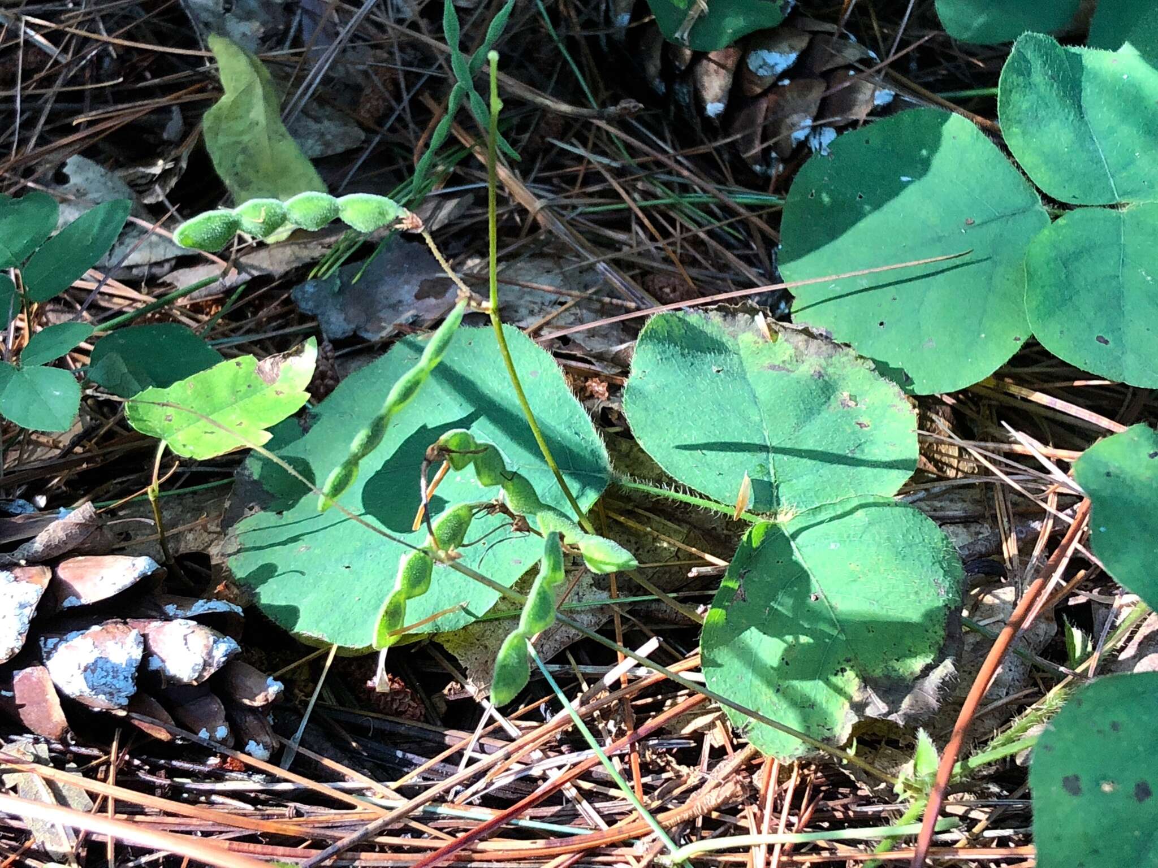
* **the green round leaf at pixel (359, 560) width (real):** 5.1 centimeters.
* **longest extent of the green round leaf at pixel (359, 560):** 7.3 centimeters.
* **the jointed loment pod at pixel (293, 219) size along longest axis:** 3.7 centimeters.
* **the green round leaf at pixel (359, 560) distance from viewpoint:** 21.3 centimeters.
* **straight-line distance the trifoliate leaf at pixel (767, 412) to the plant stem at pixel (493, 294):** 6.8 centimeters.
